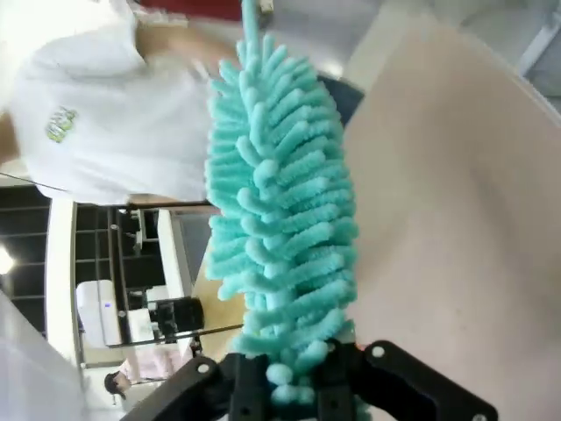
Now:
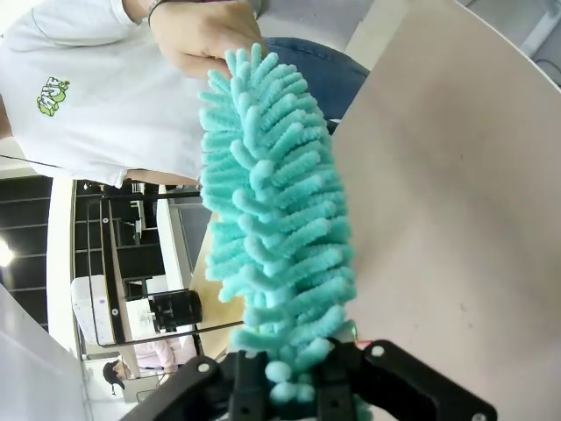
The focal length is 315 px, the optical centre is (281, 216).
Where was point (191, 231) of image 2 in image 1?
[193, 243]
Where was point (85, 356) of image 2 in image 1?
[84, 365]
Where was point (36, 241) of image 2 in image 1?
[36, 250]
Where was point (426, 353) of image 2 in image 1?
[425, 355]
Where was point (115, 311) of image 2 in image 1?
[122, 313]
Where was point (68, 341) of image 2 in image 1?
[67, 349]
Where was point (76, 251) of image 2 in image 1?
[77, 260]
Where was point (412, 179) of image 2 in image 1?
[410, 188]
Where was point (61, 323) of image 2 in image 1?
[61, 331]
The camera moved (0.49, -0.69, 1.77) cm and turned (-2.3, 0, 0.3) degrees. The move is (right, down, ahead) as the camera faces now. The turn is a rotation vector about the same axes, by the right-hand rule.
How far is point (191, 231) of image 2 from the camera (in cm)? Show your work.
Match in image 1: (193, 243)
Lens distortion: small
Without the rotation = (193, 243) rotated by (2.3, 0, -0.3) degrees = (193, 231)
Parallax in x = 193 - 191 = 2 px, too small to triangulate
Depth by eye: about 207.4 cm
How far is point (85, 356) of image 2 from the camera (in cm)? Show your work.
Match in image 1: (84, 365)
Lens distortion: too large to triangulate
Depth by eye: about 467.3 cm
